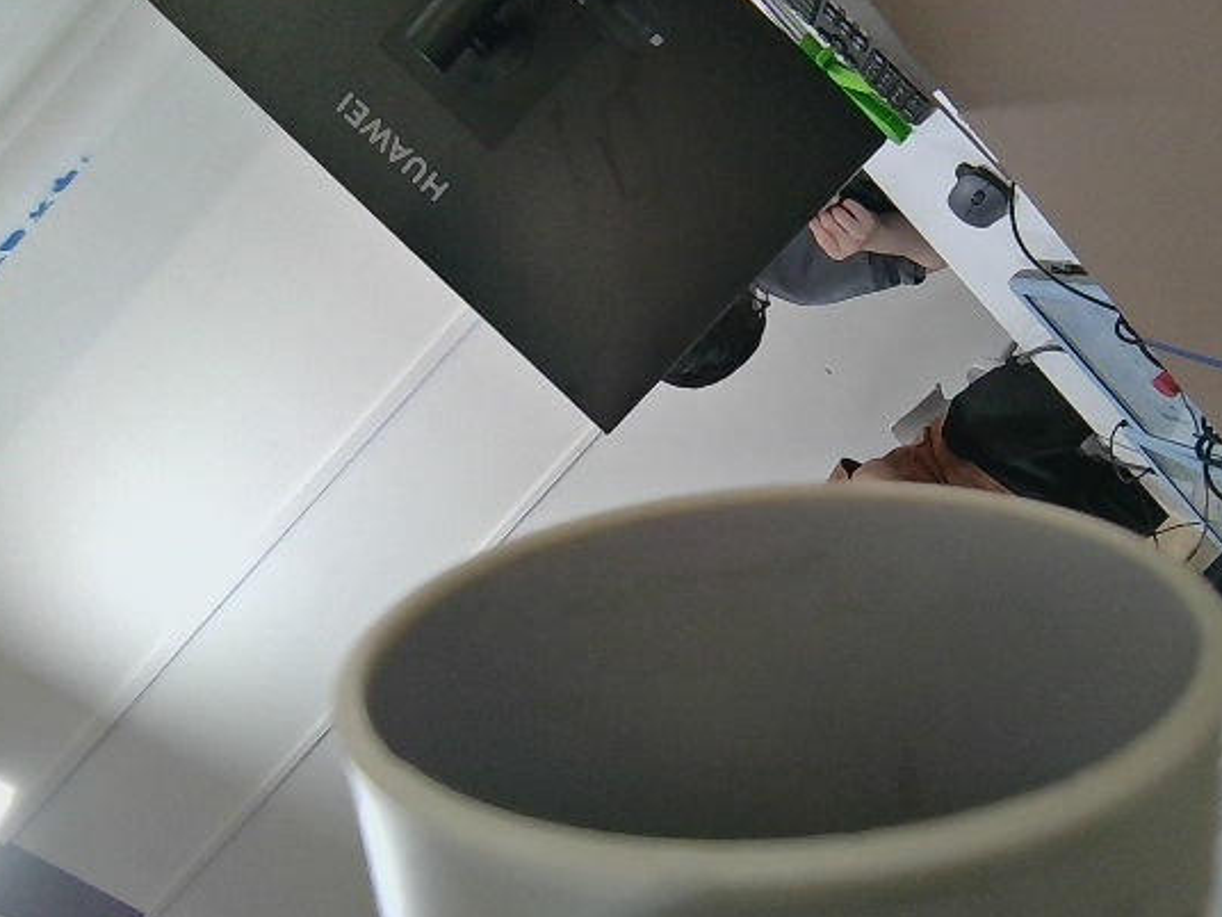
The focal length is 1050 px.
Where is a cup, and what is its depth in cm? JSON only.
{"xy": [794, 758], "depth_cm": 14.2}
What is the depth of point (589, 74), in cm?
79.5
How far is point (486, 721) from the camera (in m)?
0.125
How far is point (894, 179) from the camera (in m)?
1.381
